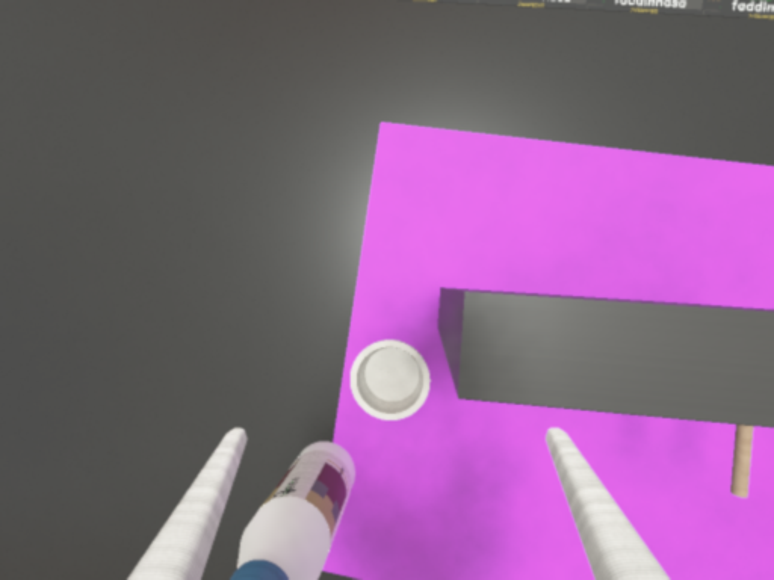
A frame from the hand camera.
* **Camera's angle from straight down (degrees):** 6
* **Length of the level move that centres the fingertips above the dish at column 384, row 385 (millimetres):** 30
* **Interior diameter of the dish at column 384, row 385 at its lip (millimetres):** 46
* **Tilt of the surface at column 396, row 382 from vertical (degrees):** 90
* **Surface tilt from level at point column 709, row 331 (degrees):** 0
